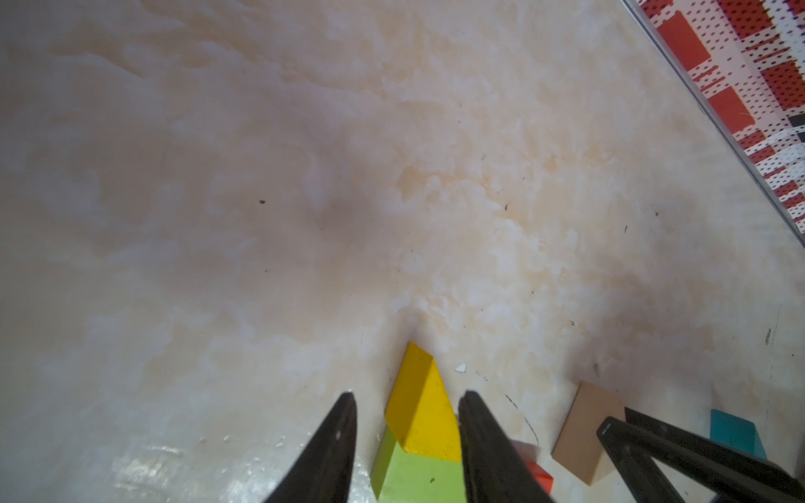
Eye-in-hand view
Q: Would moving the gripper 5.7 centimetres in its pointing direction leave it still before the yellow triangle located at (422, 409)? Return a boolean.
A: false
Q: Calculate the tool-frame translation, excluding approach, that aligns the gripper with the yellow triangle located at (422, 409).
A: 0.8 centimetres right / 3.4 centimetres down
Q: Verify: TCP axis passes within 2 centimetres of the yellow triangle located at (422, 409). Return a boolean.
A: false
